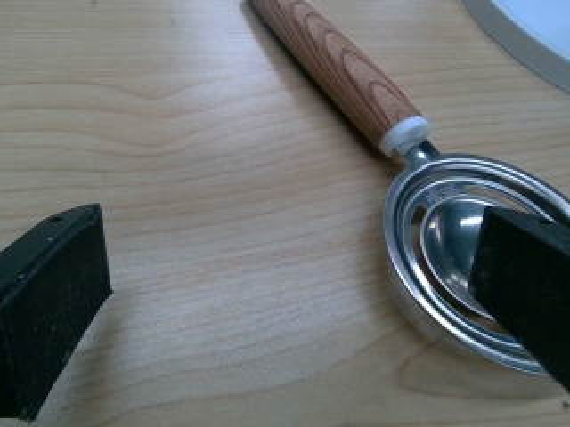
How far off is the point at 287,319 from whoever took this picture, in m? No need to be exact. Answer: 0.11 m
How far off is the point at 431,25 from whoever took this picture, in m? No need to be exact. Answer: 0.22 m
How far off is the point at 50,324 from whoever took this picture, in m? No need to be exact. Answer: 0.06 m
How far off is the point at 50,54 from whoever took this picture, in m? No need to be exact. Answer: 0.15 m
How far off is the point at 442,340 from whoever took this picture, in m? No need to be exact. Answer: 0.12 m
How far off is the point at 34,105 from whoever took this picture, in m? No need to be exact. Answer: 0.13 m
